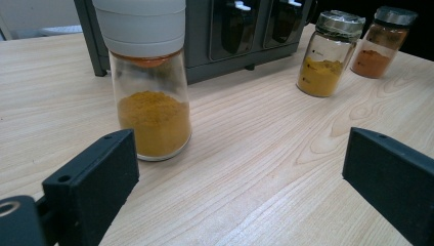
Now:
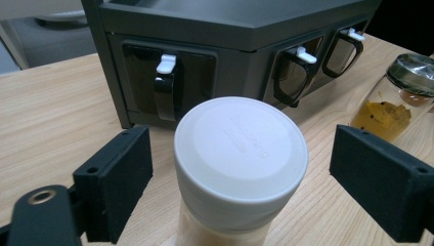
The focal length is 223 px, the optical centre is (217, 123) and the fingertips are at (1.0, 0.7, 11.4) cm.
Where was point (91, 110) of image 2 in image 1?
[71, 64]
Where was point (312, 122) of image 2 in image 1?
[264, 79]
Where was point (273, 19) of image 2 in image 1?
out of view
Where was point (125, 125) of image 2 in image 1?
[98, 72]
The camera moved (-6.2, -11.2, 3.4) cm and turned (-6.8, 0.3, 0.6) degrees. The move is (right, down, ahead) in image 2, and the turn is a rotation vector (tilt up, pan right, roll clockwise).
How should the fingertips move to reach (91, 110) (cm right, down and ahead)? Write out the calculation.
In image 1: (71, 64)
Lens distortion: small
With the camera's turn undone = (71, 64) rotated by (6.8, -0.3, -0.6) degrees = (63, 36)
Shift in y = 36 - 110 = -74 px
Pixels from centre = 36 - 123 = -87 px
Depth = (focal length * move down - pixels from centre * move ahead) / shift = (223 * (-11.2) - (-87) * 3.4) / (-74) = (-2497.6 - (-295.8)) / (-74) = -2201.8 / (-74) = 29.8 cm
Right of the camera = (x - centre x) * depth / focal length = (91 - 217) * 29.8 / 223 = -16.8 cm
Down from the camera = (y - centre y) * depth / focal length = (110 - 123) * 29.8 / 223 = -1.7 cm
From the fingertips = (right, down, depth) - fingertips = (-16.8, -1.7, 29.8) - (1.0, 0.7, 11.4) = (-17.8, -2.4, 18.4) cm
Would the fingertips close on that exact spot? no
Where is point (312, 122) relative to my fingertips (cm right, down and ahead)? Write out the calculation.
In image 1: (264, 79)
Lens distortion: small
With the camera's turn undone = (264, 79) rotated by (6.8, -0.3, -0.6) degrees = (264, 50)
Shift in y = 50 - 122 = -72 px
Pixels from centre = 50 - 123 = -73 px
Depth = (focal length * move down - pixels from centre * move ahead) / shift = (223 * (-11.2) - (-73) * 3.4) / (-72) = (-2497.6 - (-248.2)) / (-72) = -2249.4 / (-72) = 31.2 cm
Right of the camera = (x - centre x) * depth / focal length = (312 - 217) * 31.2 / 223 = 13.3 cm
Down from the camera = (y - centre y) * depth / focal length = (122 - 123) * 31.2 / 223 = -0.1 cm
From the fingertips = (right, down, depth) - fingertips = (13.3, -0.1, 31.2) - (1.0, 0.7, 11.4) = (12.3, -0.8, 19.8) cm
Would the fingertips close on that exact spot? no
